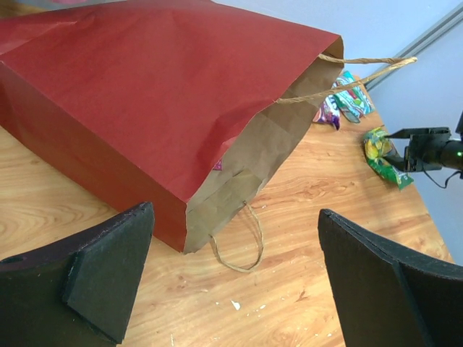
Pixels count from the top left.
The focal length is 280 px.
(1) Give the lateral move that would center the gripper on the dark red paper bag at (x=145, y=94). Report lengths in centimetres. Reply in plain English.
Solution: Maybe 7.9 centimeters left.
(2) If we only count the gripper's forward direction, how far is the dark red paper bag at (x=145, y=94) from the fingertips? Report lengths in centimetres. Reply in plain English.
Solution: 12.2 centimeters more.
